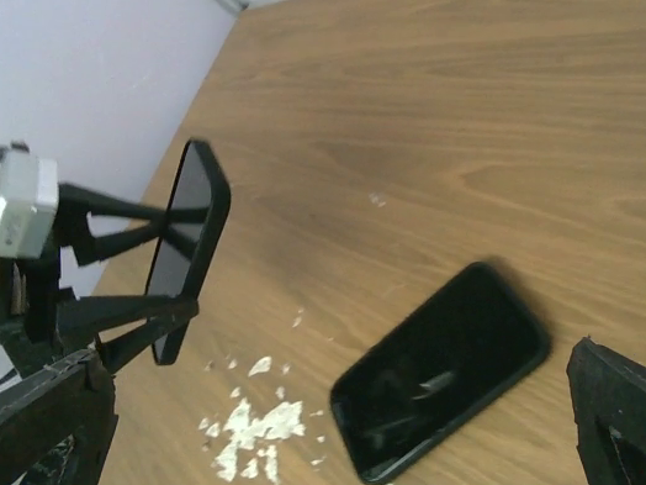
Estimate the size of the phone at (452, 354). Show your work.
Real size ≈ 15.0 cm
Opposite edges: (344, 441), (522, 300)
Apparent size = √((522 − 344)² + (441 − 300)²) = 227 px
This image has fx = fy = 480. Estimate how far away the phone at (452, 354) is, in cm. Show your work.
Depth = focal length × real size / apparent size = 480 × 15.0 / 227 = 31.7 cm
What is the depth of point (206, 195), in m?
0.282
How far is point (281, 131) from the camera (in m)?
0.554
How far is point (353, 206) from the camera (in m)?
0.426
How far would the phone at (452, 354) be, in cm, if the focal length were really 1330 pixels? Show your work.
Depth = focal length × real size / apparent size = 1330 × 15.0 / 227 = 87.9 cm
